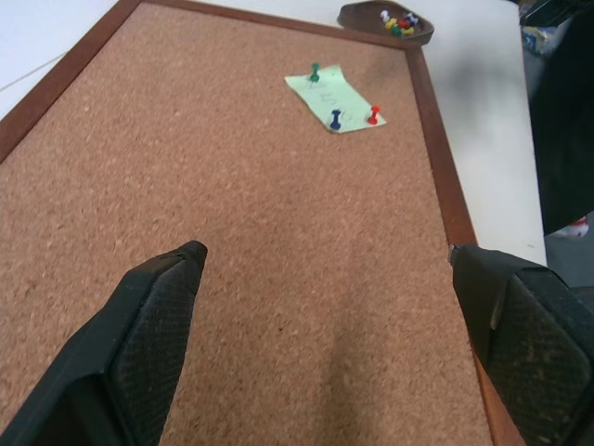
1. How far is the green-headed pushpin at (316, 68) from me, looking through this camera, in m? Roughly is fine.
The camera is 0.30 m from the green-headed pushpin at (316, 68).
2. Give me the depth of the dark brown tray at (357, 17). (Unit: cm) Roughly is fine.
Estimated at 39 cm.
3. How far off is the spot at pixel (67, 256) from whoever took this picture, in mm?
Roughly 172 mm.
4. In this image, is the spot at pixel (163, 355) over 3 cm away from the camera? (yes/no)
Yes
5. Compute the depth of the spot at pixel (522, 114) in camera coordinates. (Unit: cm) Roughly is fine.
The depth is 32 cm.
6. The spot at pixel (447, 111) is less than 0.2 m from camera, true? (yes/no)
No
